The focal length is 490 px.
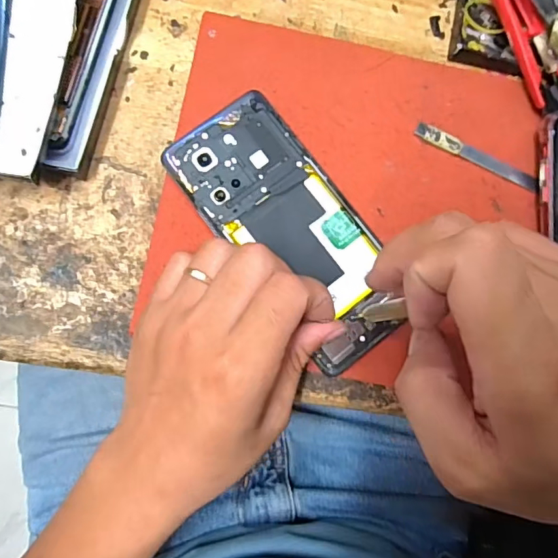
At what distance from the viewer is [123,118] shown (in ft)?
0.939

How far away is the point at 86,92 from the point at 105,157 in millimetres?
37

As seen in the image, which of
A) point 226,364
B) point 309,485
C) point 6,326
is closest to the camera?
point 226,364

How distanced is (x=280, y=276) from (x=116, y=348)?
4.38 inches

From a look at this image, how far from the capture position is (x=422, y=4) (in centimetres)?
31.5

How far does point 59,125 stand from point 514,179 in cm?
27.2

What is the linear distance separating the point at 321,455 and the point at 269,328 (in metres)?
0.265

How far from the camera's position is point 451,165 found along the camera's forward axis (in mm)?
304

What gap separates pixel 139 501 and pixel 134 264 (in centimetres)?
12.4

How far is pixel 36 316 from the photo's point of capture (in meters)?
0.269

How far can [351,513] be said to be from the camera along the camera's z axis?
41.2 cm

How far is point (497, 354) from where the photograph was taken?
15.7 centimetres

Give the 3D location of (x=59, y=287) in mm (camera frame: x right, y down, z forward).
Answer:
(-125, 4, 272)

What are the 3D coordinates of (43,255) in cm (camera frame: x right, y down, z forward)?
(-13.5, -1.4, 27.3)

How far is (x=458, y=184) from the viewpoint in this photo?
0.303 m

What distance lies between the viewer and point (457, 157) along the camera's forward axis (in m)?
0.303

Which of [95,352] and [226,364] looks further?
[95,352]

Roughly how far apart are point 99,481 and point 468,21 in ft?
1.129

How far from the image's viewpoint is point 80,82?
26.8 centimetres

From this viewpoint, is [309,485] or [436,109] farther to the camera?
[309,485]

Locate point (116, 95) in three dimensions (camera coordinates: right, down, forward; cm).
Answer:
(-9.8, -11.1, 28.5)

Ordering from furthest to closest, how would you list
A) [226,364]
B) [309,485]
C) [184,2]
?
[309,485] → [184,2] → [226,364]

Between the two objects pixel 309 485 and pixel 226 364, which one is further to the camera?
pixel 309 485
